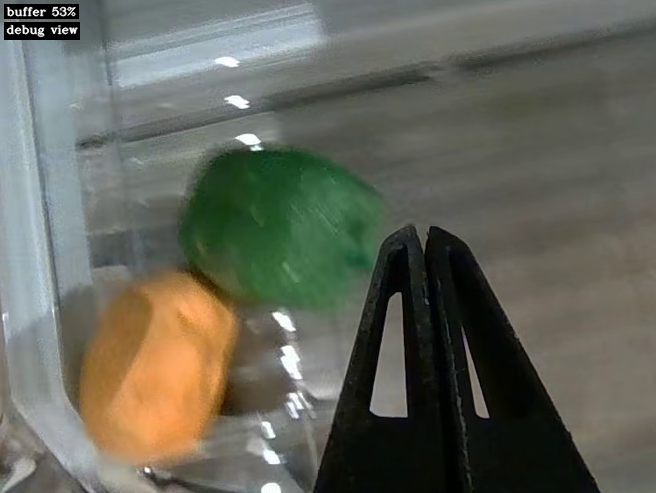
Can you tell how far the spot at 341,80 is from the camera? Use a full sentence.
Relative to the camera, the spot at 341,80 sits at a depth of 0.340 metres.

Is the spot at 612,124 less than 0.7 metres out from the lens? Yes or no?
yes

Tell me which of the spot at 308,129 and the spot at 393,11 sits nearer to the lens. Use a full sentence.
Checking the spot at 308,129 against the spot at 393,11, the one with less depth is the spot at 393,11.

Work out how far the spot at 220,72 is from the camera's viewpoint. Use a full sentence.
The z-distance from the camera to the spot at 220,72 is 0.325 metres.

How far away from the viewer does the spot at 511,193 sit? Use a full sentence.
The distance from the camera to the spot at 511,193 is 0.334 metres.

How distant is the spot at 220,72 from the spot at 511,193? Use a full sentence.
From the spot at 511,193 to the spot at 220,72 it is 0.184 metres.

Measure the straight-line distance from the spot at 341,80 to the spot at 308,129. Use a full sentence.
Going straight from the spot at 341,80 to the spot at 308,129 covers 0.039 metres.

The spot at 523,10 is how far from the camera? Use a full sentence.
The picture puts the spot at 523,10 at a depth of 0.298 metres.

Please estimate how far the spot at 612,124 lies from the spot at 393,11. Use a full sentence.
The real-world distance between the spot at 612,124 and the spot at 393,11 is approximately 0.147 metres.

